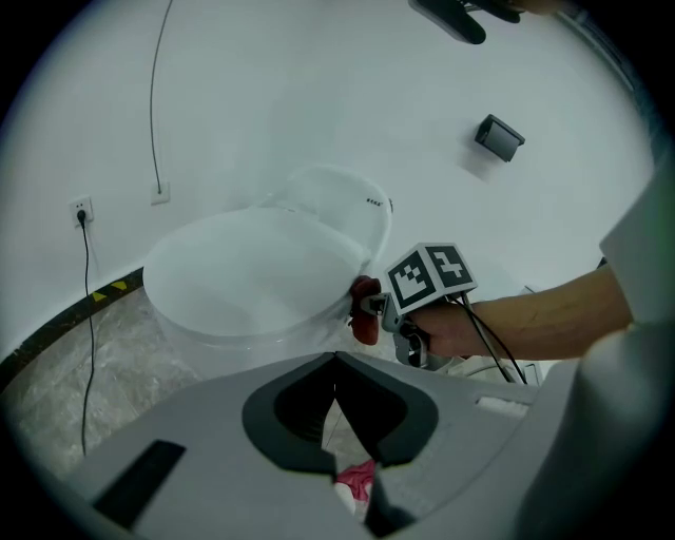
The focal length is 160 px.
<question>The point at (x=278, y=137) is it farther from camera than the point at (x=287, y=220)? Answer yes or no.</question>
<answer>Yes.</answer>
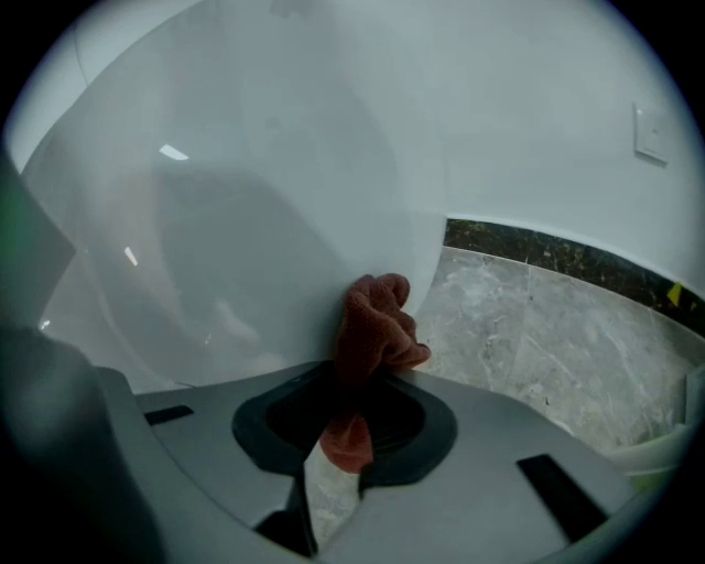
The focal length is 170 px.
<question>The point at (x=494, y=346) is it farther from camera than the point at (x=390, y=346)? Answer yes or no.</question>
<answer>Yes.</answer>
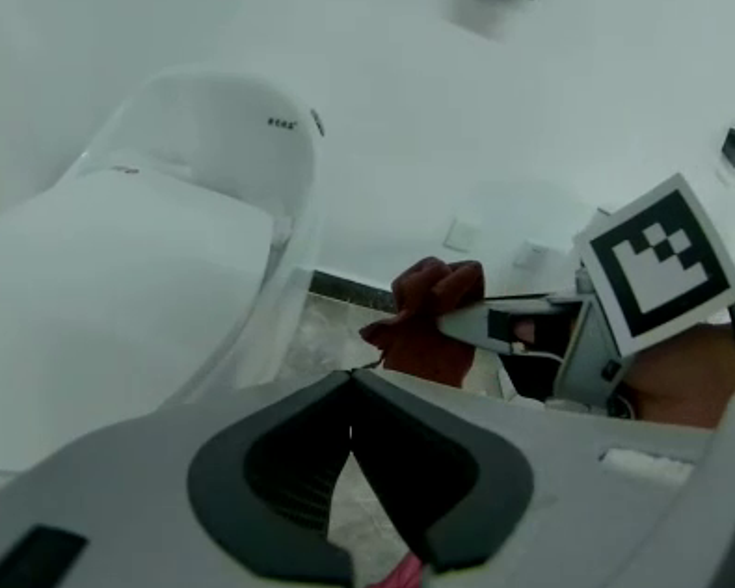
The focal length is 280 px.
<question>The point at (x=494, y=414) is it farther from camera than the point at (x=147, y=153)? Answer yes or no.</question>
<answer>No.</answer>
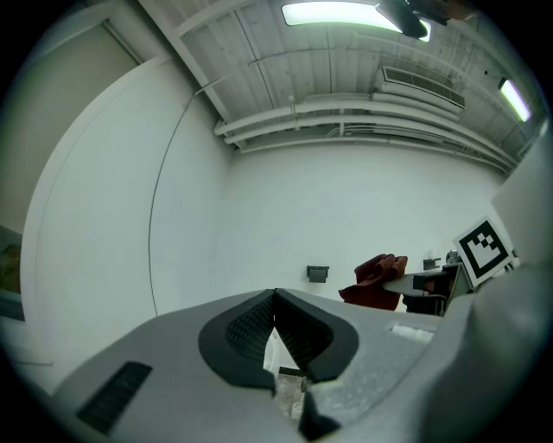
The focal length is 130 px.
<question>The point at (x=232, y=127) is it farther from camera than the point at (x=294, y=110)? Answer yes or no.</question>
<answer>Yes.</answer>
